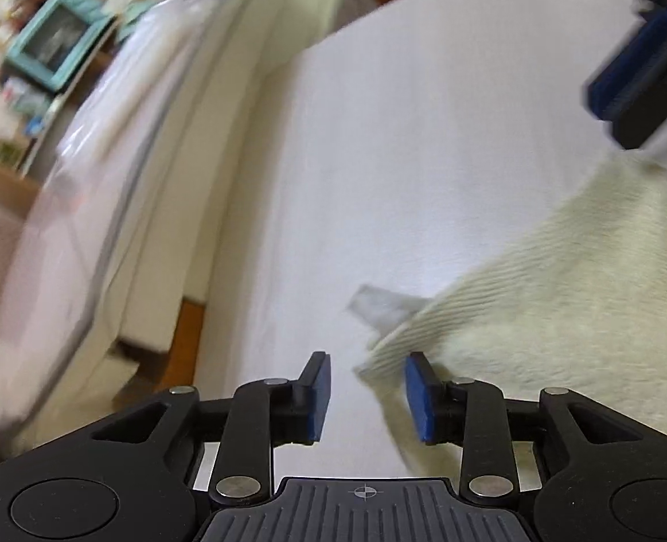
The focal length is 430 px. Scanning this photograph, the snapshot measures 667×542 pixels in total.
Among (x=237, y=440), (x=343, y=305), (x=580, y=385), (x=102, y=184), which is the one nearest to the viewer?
(x=237, y=440)

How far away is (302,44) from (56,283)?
0.370 meters

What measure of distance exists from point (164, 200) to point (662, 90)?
0.292 metres

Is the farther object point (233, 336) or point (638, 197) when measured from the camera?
point (233, 336)

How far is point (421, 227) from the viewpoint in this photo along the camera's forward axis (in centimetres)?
20.7

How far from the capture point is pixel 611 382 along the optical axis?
4.73 inches

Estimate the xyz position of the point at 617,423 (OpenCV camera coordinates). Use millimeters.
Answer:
(61, 34, 74)

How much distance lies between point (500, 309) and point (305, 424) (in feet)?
0.291

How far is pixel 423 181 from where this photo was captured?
0.217 m

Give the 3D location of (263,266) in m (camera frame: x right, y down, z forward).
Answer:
(-0.046, -0.003, 0.280)

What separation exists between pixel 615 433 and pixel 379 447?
0.120 metres

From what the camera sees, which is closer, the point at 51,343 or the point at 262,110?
the point at 51,343

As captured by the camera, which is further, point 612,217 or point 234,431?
point 612,217

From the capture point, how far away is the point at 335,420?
19.7 cm

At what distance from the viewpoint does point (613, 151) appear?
0.147 meters

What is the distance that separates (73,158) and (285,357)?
276 millimetres

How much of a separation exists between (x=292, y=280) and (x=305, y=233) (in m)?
0.031

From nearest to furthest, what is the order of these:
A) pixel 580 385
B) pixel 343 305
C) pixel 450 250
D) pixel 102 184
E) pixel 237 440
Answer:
pixel 237 440
pixel 580 385
pixel 450 250
pixel 343 305
pixel 102 184

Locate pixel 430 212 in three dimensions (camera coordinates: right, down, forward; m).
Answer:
(0.048, -0.029, 0.207)

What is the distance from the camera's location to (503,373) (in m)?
0.146

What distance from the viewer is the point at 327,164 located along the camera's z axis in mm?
275

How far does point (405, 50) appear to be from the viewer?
0.271 m

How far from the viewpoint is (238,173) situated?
0.353 meters
